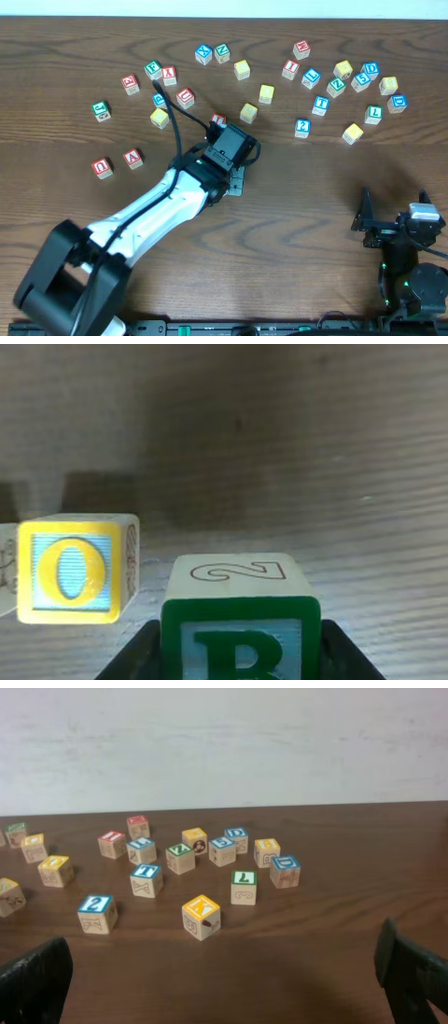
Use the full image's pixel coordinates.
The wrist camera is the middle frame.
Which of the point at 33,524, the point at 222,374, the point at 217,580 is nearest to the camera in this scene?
the point at 217,580

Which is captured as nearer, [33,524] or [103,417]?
[33,524]

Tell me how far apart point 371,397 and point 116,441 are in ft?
0.305

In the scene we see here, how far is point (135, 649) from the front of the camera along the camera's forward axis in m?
0.081

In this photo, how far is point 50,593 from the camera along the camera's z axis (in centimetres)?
12.4

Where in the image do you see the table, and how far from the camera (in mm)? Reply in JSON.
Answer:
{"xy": [402, 415], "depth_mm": 152}

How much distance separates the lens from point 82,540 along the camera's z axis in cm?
12.3

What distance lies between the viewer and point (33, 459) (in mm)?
151

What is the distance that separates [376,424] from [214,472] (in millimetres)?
61

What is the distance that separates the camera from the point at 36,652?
15.6 cm

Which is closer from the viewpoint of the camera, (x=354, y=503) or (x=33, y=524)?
(x=33, y=524)

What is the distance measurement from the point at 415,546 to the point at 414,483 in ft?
0.076

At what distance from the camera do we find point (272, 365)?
0.150 m

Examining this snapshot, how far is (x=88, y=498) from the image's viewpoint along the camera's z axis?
0.153m

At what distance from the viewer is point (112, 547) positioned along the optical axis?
4.88 inches

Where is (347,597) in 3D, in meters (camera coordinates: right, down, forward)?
(0.045, 0.031, 0.156)

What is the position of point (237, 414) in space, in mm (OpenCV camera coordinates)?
(5, -35, 151)

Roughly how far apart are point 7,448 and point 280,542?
0.337 ft
